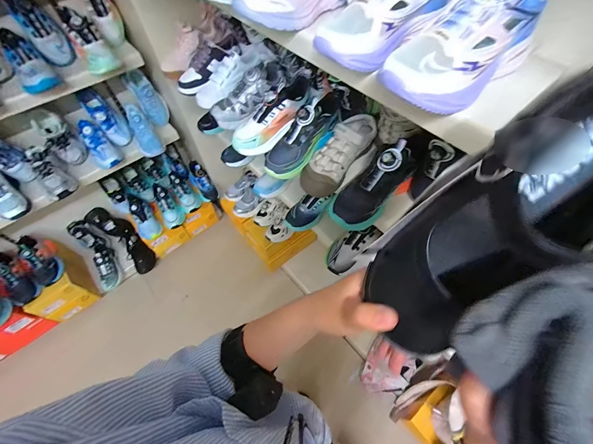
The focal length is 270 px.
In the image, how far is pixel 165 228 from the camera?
1.32 m

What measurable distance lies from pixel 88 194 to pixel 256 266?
3.542ft

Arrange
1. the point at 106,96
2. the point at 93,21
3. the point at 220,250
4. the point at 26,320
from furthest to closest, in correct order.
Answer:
1. the point at 220,250
2. the point at 26,320
3. the point at 106,96
4. the point at 93,21

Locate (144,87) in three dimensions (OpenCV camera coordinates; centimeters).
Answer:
(-61.0, -54.3, 106.8)

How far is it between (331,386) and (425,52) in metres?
1.31

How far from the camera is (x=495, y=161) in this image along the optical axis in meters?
0.17

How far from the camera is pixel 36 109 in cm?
89.9

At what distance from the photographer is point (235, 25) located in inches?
29.67

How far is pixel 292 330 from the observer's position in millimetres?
274

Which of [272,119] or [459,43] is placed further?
[272,119]

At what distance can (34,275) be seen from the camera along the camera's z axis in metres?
1.15

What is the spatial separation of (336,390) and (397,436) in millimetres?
280

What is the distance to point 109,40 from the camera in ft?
2.89

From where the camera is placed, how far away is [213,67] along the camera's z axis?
77.9 centimetres

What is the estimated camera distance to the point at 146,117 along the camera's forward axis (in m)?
1.09

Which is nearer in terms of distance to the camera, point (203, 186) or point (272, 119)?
point (272, 119)

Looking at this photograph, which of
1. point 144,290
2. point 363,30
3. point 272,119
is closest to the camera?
point 363,30

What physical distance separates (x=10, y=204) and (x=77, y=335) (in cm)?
84.0

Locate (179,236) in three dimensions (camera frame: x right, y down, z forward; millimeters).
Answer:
(-649, 80, 1469)

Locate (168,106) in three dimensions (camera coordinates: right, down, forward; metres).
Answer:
(-0.572, -0.519, 1.187)

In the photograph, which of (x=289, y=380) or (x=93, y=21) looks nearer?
(x=93, y=21)

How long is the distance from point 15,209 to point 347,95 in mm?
1174

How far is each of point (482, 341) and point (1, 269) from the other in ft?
5.52
